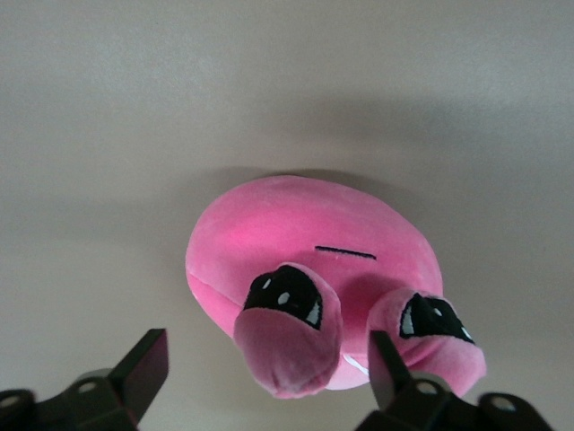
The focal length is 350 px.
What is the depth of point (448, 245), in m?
0.328
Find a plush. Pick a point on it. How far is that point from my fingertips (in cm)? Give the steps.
Where the fingertips would meet: pixel (268, 350), depth ≈ 16.4 cm
Plush: pixel (301, 265), depth ≈ 17.6 cm
Ahead = object depth - fingertip depth = 17.6 - 16.4 = 1.2 cm
Right of the fingertips ≈ 1.6 cm
Down from the fingertips ≈ -3.9 cm
Straight-line distance = sqrt(ahead^2 + right^2 + down^2) = sqrt(1.2^2 + 1.6^2 + (-3.9)^2) = 4.4 cm
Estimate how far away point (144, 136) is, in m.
0.284
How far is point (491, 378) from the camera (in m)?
0.387
